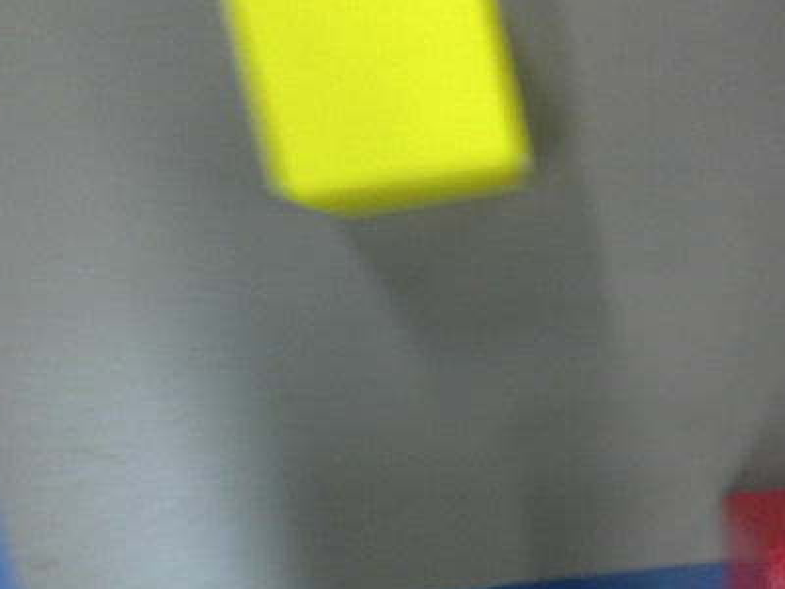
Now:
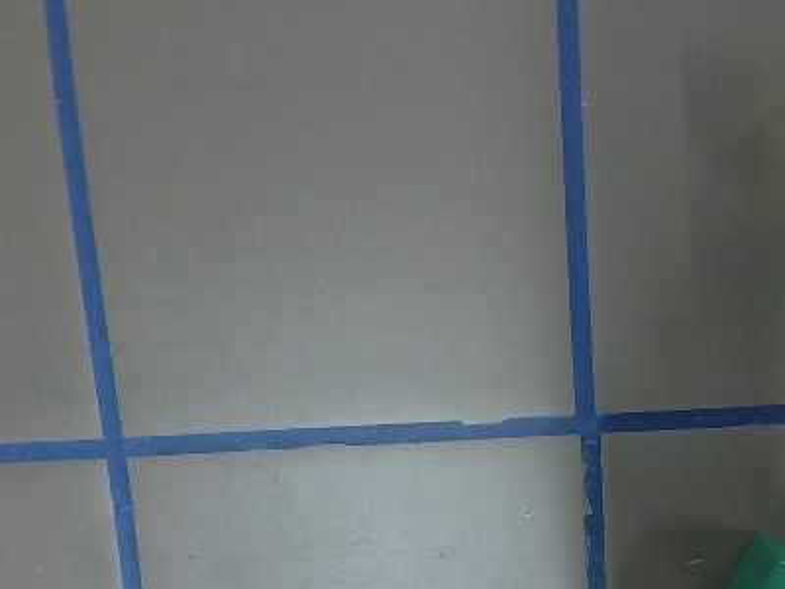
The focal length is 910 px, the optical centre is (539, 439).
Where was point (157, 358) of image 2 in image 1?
out of view
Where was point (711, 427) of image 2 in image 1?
out of view
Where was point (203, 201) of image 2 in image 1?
out of view
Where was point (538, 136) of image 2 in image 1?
out of view
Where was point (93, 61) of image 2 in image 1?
out of view
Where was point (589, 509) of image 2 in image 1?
out of view
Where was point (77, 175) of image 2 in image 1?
out of view
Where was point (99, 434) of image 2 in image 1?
out of view
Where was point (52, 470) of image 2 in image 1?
out of view
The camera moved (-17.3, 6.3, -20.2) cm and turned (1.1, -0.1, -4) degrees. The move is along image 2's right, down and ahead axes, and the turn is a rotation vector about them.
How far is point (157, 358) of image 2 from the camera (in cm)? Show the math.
Same point in image 1: out of view, so can't triangulate
Estimated depth ≈ 45.2 cm
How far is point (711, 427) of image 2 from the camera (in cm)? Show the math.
Same point in image 1: out of view, so can't triangulate
Estimated depth ≈ 45.4 cm
